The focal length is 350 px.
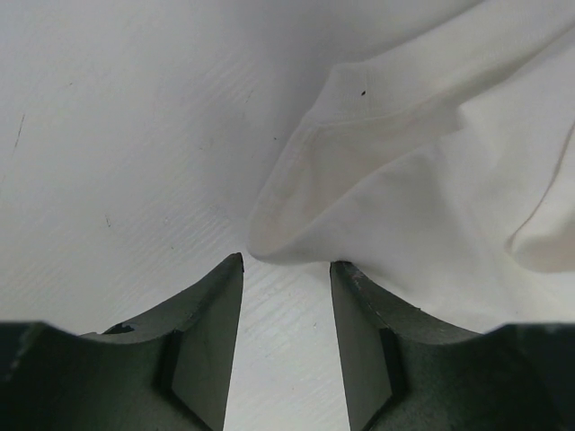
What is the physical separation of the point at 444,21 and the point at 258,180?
101 mm

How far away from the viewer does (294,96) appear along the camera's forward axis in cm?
15.2

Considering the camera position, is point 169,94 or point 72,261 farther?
point 72,261

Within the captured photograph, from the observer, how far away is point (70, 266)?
0.18m

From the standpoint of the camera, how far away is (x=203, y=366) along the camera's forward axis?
0.276ft

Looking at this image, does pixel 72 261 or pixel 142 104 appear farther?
pixel 72 261

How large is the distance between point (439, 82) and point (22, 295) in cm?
23.5

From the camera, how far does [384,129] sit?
0.481 feet

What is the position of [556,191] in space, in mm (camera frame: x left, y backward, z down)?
(-112, -147, -12)

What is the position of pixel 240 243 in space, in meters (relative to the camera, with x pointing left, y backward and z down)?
(0.024, -0.173, 0.011)

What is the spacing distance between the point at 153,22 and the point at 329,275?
137mm

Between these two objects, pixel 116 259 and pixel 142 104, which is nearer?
pixel 142 104

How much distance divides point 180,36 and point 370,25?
0.262ft

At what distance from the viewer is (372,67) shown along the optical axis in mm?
139

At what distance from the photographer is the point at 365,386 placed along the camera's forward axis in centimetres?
8.3

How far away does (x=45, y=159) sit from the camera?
0.17 metres

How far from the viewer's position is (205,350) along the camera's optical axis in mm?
86

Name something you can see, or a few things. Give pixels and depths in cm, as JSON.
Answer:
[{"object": "hemmed sleeve", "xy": [359, 170], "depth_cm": 15.4}]
